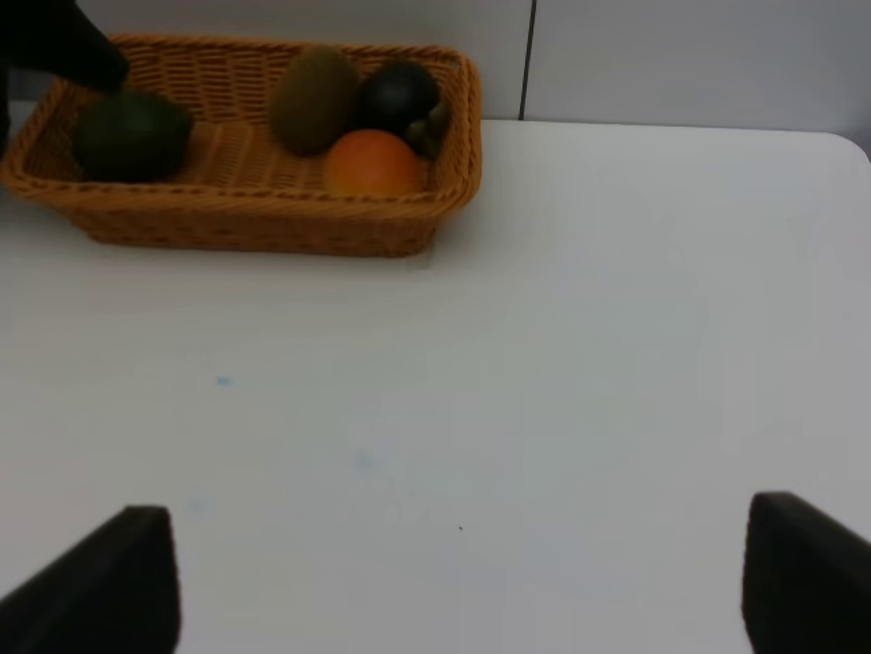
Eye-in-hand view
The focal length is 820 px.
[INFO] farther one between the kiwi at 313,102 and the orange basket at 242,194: The kiwi.
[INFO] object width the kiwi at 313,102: 61 mm.
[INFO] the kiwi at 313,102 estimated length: 88 mm.
